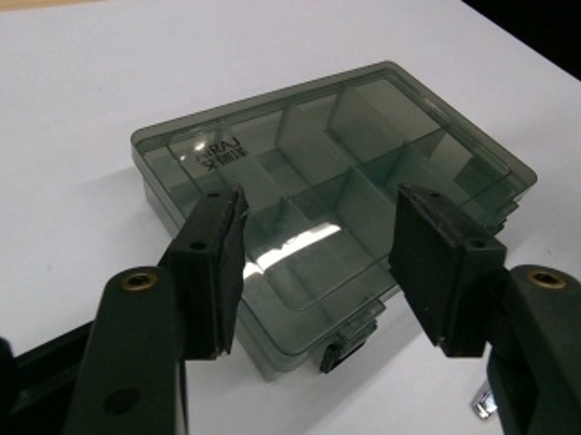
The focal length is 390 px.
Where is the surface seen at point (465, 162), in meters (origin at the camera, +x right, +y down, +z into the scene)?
(0.120, -0.038, 0.268)

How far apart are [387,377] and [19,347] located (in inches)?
6.67

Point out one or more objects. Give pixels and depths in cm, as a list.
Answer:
- box (318,209): 23.3 cm

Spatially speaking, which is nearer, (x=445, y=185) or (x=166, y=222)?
(x=166, y=222)

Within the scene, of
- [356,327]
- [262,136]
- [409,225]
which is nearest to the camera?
[409,225]

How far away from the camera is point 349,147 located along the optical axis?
0.941ft

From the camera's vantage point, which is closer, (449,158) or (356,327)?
(356,327)

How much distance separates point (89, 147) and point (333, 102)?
0.162m

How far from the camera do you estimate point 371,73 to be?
0.279 meters

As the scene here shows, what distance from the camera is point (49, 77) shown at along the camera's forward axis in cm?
26.8

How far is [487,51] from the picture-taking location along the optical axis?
0.446 meters

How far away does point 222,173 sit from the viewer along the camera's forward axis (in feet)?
0.642

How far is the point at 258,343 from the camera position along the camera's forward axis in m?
0.155

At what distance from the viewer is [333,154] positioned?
9.00 inches

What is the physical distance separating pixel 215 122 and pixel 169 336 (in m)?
0.173

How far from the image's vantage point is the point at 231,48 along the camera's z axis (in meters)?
0.334

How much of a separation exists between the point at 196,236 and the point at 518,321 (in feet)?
0.205

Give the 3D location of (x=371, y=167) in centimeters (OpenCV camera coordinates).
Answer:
(4.8, -3.0, 23.4)
